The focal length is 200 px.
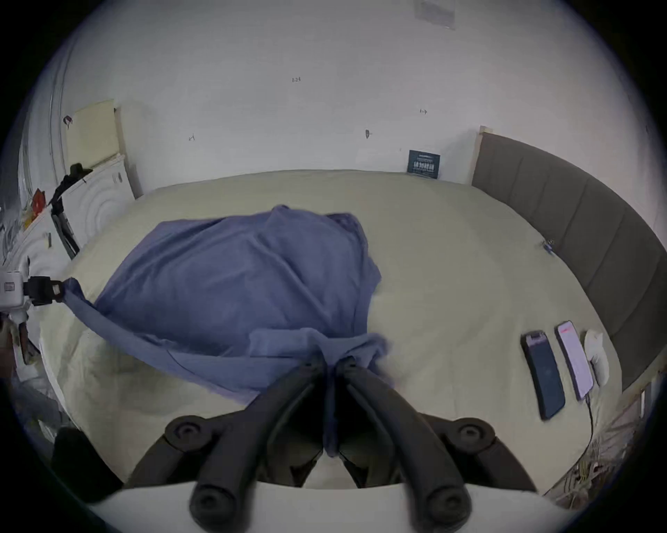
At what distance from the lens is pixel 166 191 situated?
0.847 m

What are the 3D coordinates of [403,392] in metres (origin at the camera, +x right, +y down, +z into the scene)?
(0.078, 0.142, 0.184)

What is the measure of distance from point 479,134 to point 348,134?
0.696 metres

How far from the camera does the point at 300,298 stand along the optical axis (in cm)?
24.1

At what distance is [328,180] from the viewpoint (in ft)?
2.386

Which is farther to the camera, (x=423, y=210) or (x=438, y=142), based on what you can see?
(x=438, y=142)

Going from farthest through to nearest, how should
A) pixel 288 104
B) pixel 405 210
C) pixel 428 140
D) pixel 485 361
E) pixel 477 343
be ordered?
pixel 428 140
pixel 288 104
pixel 405 210
pixel 477 343
pixel 485 361

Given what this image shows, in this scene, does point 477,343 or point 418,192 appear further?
point 418,192

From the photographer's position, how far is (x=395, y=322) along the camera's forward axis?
9.92 inches

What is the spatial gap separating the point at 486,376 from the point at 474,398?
0.123 feet

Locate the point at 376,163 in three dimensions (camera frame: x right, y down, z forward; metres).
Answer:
(0.216, -0.527, 0.900)

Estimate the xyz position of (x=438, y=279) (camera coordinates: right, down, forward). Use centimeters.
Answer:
(18.0, 2.2, 30.9)

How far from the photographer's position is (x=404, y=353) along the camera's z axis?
21.9 centimetres

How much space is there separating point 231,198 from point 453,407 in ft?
2.558

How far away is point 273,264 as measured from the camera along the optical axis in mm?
280

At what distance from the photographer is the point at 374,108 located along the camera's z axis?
718 millimetres

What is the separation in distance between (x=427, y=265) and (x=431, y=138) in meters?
0.852

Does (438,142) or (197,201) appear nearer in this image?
(197,201)

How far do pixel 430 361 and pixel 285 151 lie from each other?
3.368ft

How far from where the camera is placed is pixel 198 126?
735 mm

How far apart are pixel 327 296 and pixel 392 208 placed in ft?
1.231

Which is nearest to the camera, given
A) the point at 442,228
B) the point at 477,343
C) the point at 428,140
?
the point at 477,343

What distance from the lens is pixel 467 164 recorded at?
83.7 centimetres
